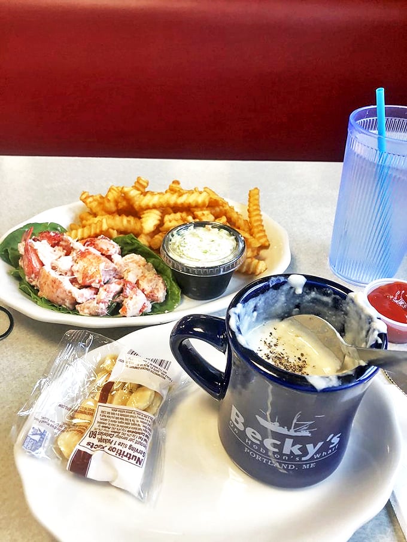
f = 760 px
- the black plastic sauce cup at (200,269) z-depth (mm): 557
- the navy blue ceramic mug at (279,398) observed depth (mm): 376
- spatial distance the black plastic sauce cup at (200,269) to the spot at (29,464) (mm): 209
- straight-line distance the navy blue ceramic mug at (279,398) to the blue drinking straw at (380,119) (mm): 253
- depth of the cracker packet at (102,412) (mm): 426
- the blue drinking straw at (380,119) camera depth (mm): 541
